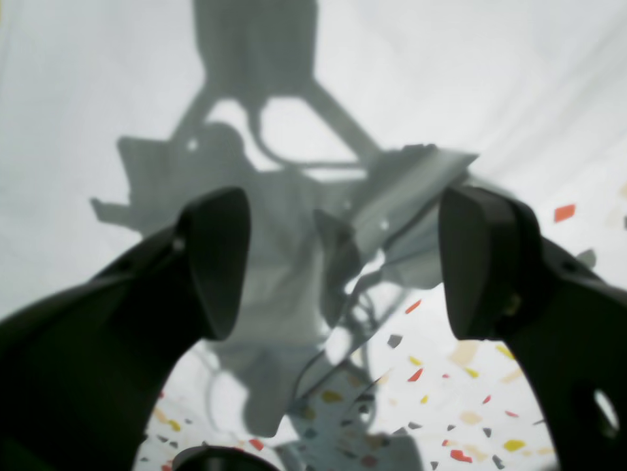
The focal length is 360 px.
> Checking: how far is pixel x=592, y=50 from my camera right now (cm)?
~11.1 centimetres
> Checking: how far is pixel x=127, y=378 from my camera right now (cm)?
~7.1 centimetres
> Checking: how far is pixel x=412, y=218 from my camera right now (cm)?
~15.7 centimetres
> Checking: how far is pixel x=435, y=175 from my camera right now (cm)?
~14.5 centimetres
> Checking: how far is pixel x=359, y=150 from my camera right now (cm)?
~15.1 centimetres
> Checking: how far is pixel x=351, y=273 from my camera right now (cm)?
~18.0 centimetres
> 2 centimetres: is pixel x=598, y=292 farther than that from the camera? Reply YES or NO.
YES
